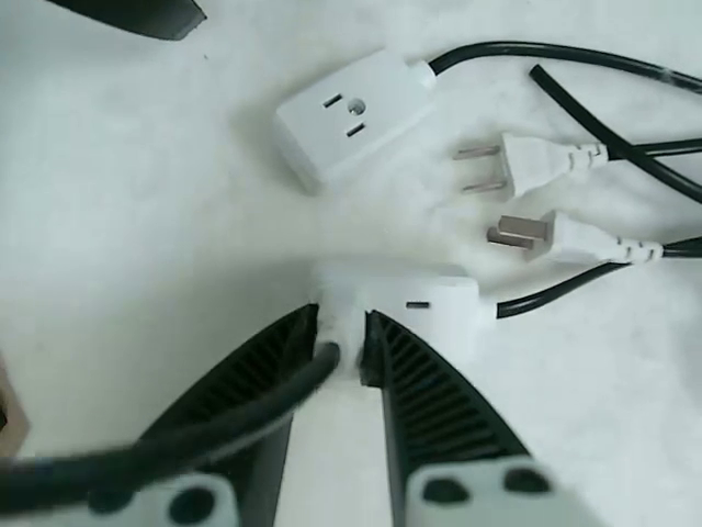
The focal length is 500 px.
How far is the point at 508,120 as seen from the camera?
16.9 cm

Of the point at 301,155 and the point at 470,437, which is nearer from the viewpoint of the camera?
the point at 470,437

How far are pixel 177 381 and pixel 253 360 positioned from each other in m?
0.050

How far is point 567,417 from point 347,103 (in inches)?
4.75

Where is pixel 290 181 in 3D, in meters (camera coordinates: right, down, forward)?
(-0.018, -0.024, 0.161)

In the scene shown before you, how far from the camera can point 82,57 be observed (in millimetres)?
157

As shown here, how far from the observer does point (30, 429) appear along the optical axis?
0.143 meters

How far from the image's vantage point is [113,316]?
151 mm

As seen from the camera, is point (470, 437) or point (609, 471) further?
point (609, 471)

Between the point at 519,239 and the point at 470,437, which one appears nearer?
the point at 470,437

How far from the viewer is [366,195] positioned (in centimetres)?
16.2

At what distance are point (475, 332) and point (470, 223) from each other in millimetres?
35

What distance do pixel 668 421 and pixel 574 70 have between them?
0.120 m

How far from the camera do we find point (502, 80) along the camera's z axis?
169 millimetres

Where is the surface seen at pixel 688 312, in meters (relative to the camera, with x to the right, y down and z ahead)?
(0.114, 0.019, 0.165)

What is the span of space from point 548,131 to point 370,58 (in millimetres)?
65

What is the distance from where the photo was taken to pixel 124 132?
158 millimetres

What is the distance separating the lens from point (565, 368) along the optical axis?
0.159 m

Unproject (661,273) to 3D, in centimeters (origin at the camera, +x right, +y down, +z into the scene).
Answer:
(10.5, 0.6, 16.6)

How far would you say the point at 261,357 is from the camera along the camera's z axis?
0.113 meters

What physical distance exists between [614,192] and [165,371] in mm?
156
